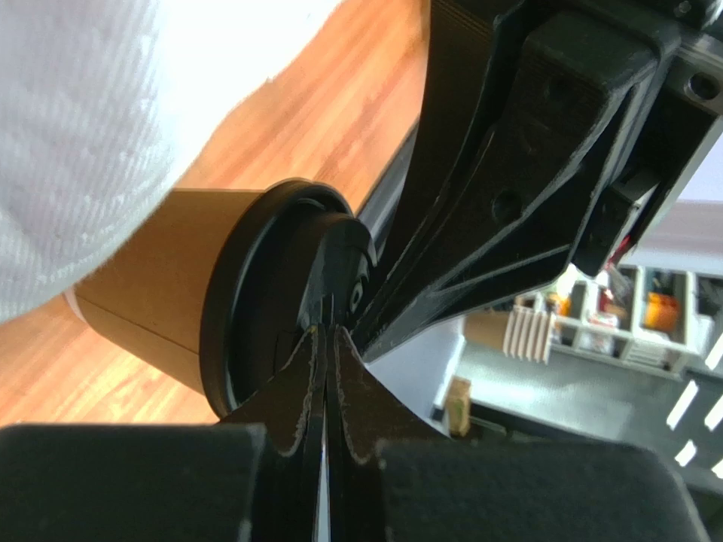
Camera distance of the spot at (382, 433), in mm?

75 millimeters.

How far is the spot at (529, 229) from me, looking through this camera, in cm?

16.4 centimeters.

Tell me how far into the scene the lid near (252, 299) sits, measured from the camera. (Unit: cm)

14.0 centimeters.

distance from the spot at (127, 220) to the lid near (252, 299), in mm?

81 millimeters.

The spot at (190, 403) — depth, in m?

0.268 meters.

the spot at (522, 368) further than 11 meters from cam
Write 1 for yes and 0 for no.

0

